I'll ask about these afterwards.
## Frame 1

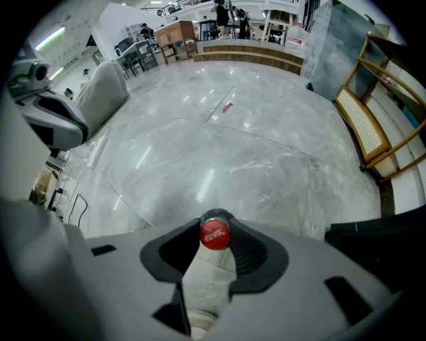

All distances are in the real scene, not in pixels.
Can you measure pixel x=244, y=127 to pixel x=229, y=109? 13.6 centimeters.
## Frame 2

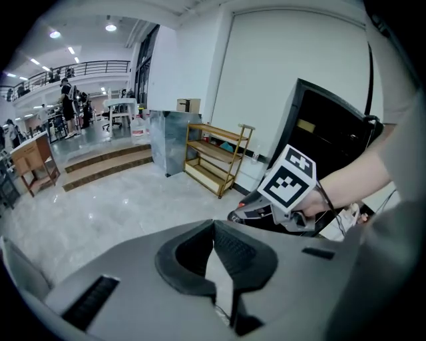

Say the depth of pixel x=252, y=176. 112.0 centimeters.
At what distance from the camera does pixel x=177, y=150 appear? 123.2 centimeters.
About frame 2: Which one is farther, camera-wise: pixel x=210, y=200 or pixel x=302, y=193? Pixel x=210, y=200.
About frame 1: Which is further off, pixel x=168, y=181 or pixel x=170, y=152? Pixel x=170, y=152.
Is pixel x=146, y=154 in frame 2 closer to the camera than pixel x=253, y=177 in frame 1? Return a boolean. False
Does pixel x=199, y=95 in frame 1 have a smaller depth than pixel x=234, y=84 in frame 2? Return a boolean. True
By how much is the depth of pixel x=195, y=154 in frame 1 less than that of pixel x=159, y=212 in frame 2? 52.1 centimeters.
